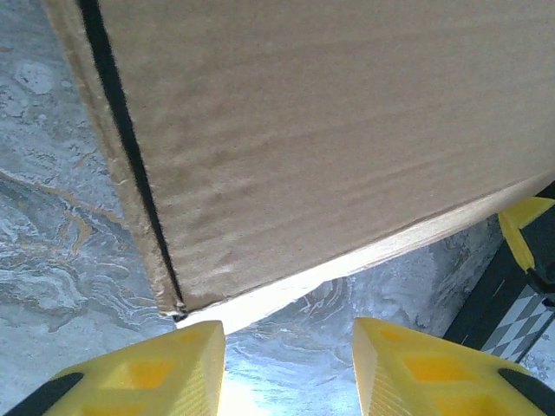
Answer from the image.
What's the depth to the spot at column 107, row 261? Answer: 15.7 centimeters.
Taking depth into account, what's the distance between the spot at column 49, row 130 and the spot at column 480, row 315? Answer: Around 42.4 centimeters, point to point.
From this vantage point, how far off is the spot at column 525, row 226? Answer: I'd say 27.4 centimeters.
Using depth, how far is the spot at column 165, row 361 from the spot at column 525, row 226? Answer: Just about 30.3 centimeters.
The spot at column 480, row 315: less than 20 centimeters from camera? Yes or no? Answer: no
The spot at column 49, row 130 and the spot at column 95, row 281: how much farther off is the second one? Answer: Looks like 3.8 centimeters.
Say the depth of the spot at column 165, row 361. Answer: 7.0 centimeters.
What's the distance from my viewpoint to the spot at column 179, row 399? Answer: Close to 5.8 centimeters.
